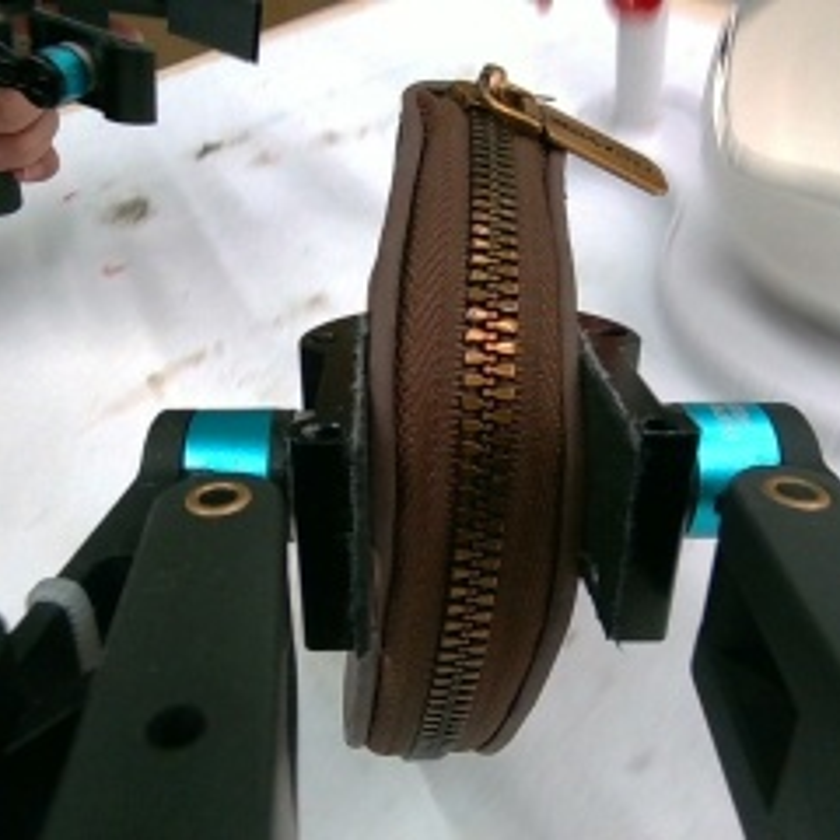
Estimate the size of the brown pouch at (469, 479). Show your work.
True size ≈ 9.1 cm
Edge pixels: (454, 749), (490, 110)
Size in pixels = √((490 − 454)² + (749 − 110)²) = 640 px
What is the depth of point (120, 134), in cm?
46.9
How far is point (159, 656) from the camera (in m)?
0.054
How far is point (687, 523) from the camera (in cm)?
8.8
